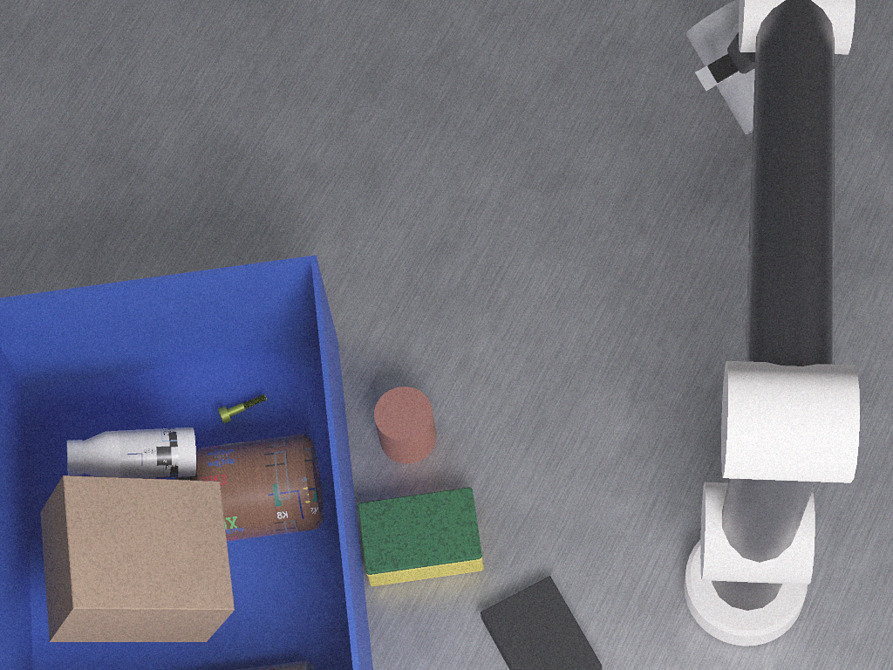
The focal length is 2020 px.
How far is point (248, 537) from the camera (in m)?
1.77
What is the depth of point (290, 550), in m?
1.79
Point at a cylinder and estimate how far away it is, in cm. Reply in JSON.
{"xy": [405, 425], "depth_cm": 178.4}
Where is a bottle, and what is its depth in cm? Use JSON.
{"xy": [134, 454], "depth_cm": 170.4}
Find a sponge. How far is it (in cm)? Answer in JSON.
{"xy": [420, 536], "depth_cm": 175.6}
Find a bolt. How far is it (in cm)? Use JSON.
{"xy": [239, 408], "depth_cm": 184.6}
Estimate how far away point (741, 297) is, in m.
1.88
